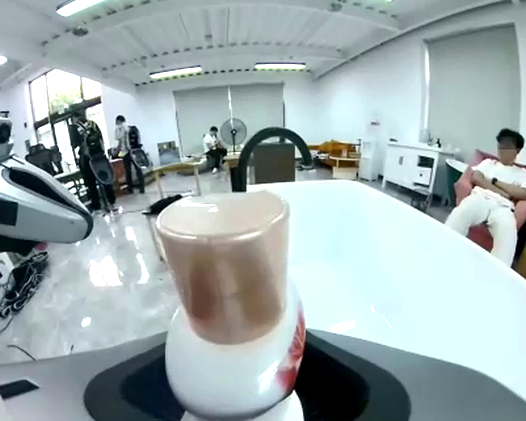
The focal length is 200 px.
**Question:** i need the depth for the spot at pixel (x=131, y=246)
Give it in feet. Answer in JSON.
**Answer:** {"value_ft": 5.5}

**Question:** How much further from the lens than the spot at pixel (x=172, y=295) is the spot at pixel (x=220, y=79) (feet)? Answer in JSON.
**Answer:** {"value_ft": 12.8}

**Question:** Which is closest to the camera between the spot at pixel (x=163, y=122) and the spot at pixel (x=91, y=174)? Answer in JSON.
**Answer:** {"value": "spot at pixel (x=91, y=174)"}

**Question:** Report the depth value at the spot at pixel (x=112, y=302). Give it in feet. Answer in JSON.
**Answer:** {"value_ft": 3.3}

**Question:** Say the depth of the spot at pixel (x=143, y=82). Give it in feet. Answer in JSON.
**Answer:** {"value_ft": 15.2}

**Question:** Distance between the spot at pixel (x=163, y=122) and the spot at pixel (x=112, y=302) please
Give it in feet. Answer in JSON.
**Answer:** {"value_ft": 18.1}

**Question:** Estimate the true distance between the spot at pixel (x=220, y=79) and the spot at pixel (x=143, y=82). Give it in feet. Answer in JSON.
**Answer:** {"value_ft": 7.2}

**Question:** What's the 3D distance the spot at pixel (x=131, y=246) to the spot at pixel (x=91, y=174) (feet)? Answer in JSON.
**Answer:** {"value_ft": 5.4}

